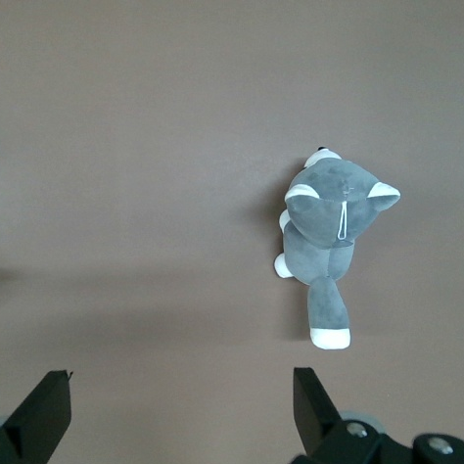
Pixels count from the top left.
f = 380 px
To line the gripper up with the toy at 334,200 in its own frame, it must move 6.9 centimetres up.
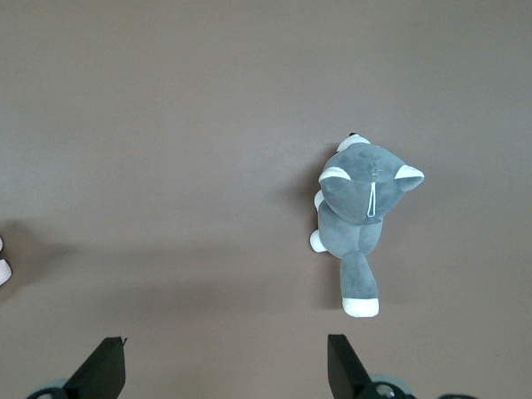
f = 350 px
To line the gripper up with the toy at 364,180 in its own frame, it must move 7.1 centimetres up.
